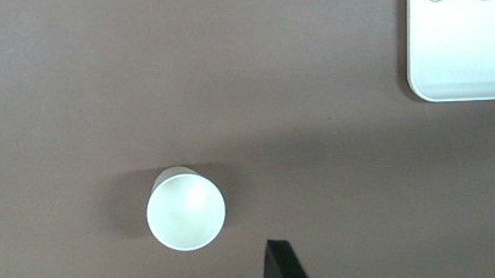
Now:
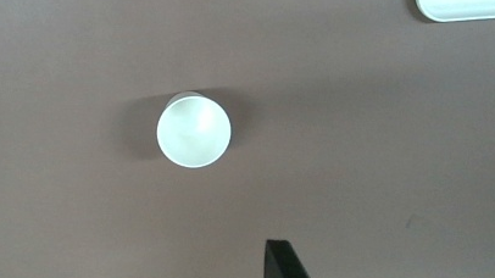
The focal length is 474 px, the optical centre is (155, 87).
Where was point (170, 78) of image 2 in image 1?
[159, 152]
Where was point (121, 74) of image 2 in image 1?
[108, 146]
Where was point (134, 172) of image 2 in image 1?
[118, 252]
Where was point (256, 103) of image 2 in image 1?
[249, 179]
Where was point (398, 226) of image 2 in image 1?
out of view
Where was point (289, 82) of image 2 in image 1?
[283, 158]
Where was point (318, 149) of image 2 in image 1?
[313, 230]
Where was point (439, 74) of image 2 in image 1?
[432, 154]
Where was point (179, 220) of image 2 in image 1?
out of view
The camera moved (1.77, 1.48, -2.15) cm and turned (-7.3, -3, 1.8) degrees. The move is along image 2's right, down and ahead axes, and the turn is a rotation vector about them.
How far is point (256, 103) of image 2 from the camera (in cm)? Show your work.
In image 1: (249, 179)
Lens distortion: small
With the camera's turn undone = (249, 179) rotated by (7.3, 3, -1.8) degrees = (275, 115)
Shift in x = 275 − 256 = 19 px
Pixels from centre = 275 − 155 = 120 px
Depth = (focal length × move right − pixels from centre × move ahead) / shift = (474 × 1.77 − 120 × (-2.15)) / 19 = (838.98 − (-258)) / 19 = 1096.98 / 19 = 57.7 cm
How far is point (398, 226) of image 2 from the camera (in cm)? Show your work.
In image 1: out of view, so can't triangulate
Depth ≈ 60.4 cm
